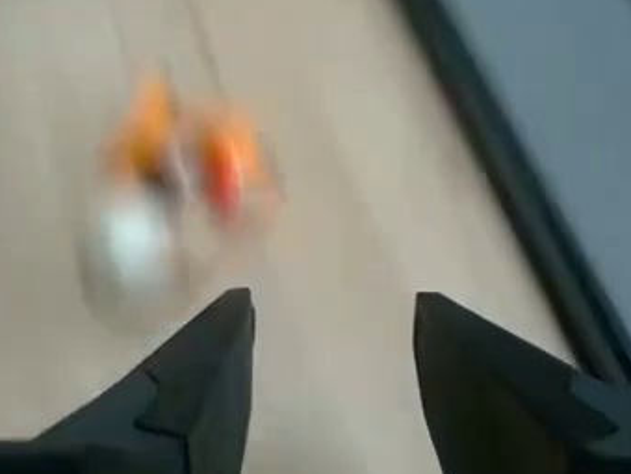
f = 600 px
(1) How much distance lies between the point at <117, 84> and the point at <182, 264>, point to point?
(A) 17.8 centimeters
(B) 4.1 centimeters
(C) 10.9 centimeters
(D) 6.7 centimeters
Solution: C
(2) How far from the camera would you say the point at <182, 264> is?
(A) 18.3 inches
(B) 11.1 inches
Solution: B
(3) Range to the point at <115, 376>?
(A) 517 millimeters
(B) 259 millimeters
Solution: B
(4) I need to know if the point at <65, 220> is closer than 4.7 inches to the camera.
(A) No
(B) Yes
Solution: A
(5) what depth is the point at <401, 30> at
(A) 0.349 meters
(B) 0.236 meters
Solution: A
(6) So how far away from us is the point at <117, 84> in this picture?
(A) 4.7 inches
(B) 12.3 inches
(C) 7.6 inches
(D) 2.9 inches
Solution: B
